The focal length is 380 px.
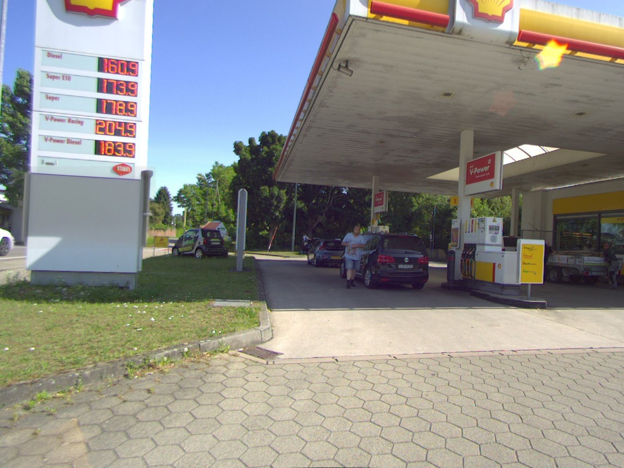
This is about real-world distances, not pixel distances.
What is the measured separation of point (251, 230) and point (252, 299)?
3259 cm

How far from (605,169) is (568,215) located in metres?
3.92

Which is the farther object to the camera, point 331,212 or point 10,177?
point 10,177

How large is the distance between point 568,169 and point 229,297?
659 inches

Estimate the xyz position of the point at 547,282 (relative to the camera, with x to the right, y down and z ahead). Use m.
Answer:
(8.68, 1.70, 13.65)

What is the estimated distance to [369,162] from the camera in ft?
58.8

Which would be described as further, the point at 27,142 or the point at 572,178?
the point at 572,178

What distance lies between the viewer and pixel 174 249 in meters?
20.2

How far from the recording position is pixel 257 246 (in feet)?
130

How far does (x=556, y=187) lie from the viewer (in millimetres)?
20277

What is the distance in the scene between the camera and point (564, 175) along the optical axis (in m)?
18.2

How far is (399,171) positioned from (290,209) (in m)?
23.0

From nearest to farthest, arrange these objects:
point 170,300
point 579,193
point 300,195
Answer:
point 170,300 < point 579,193 < point 300,195

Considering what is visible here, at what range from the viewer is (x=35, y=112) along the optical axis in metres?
7.92

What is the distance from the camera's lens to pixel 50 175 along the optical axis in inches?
312

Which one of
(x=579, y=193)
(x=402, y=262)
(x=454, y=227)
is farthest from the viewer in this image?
(x=579, y=193)

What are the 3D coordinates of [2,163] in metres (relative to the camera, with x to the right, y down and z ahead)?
(-42.68, -9.37, 55.97)

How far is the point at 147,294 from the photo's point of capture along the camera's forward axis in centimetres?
788

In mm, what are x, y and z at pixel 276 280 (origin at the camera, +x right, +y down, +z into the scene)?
(-1018, 1316, 11336)

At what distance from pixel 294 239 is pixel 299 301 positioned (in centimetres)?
3284

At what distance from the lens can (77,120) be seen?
803 centimetres

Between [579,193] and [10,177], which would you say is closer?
[579,193]

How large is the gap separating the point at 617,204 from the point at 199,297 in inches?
732
